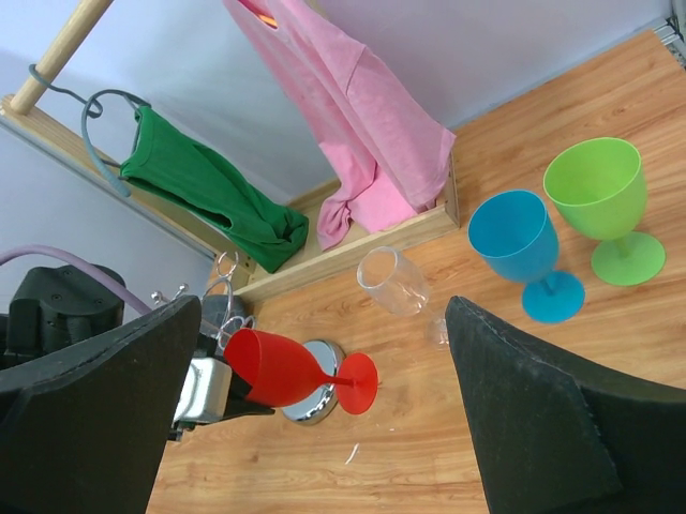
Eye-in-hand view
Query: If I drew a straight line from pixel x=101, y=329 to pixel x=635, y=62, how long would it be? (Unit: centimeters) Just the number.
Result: 79.9
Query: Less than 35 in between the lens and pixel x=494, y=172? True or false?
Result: true
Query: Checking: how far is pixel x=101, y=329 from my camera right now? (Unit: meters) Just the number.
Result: 0.296
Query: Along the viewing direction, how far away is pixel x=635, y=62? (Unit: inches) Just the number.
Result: 25.2
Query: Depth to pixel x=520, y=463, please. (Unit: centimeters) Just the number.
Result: 9.2
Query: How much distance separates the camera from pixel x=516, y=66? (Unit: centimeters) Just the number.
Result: 75.6
